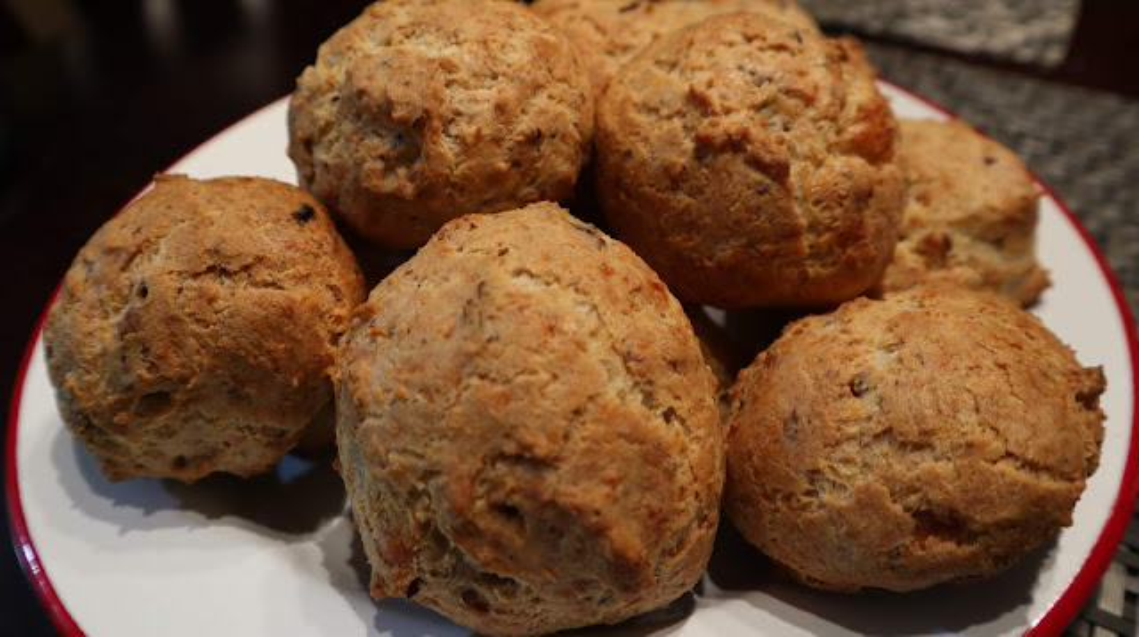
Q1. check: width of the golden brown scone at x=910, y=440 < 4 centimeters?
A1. no

